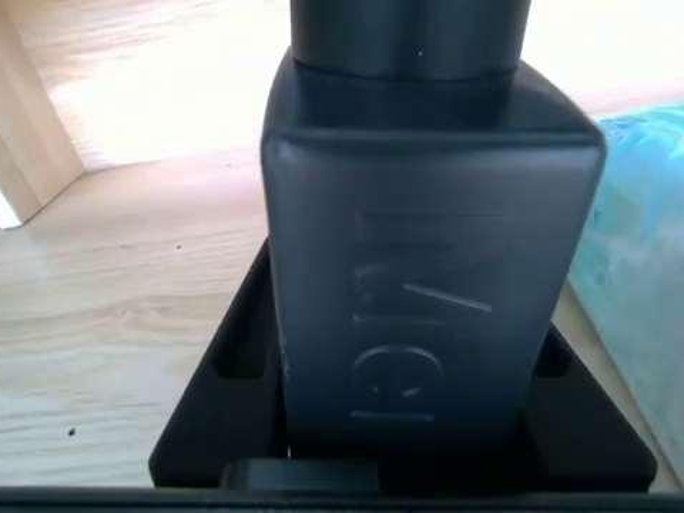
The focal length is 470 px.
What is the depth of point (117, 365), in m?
0.23
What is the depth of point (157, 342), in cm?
23.8
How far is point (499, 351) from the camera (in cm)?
6.6
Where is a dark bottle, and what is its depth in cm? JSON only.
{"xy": [433, 151], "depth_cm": 5.1}
